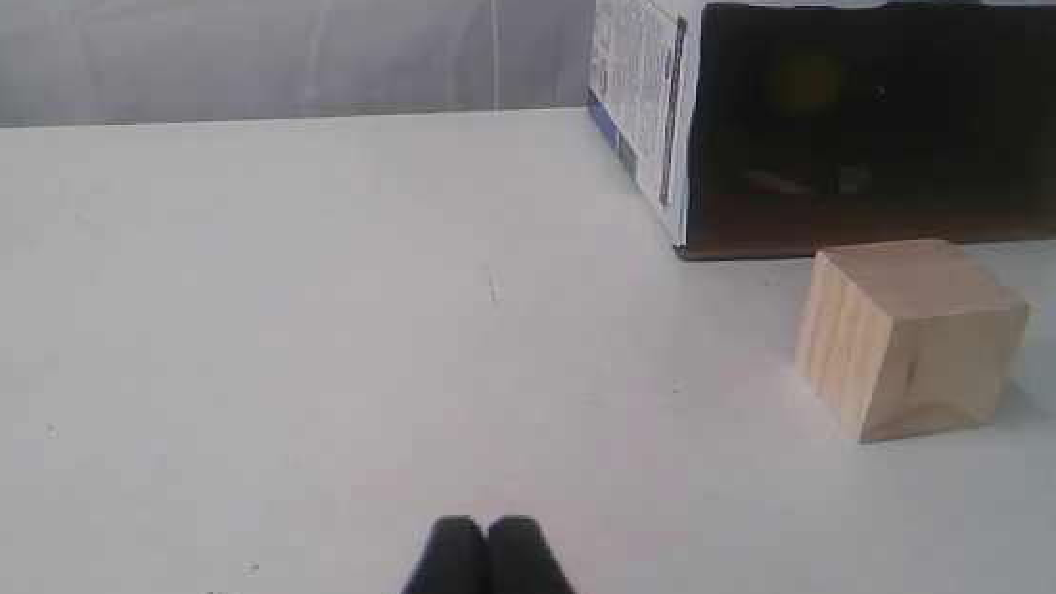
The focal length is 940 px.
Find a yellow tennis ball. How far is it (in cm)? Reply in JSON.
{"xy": [807, 83], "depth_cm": 45.5}
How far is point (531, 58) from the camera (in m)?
0.705
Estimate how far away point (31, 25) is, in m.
0.658
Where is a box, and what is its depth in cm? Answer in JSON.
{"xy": [857, 225], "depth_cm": 52.3}
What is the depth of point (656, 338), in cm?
44.3
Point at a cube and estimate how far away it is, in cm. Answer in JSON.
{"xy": [909, 334], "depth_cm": 35.7}
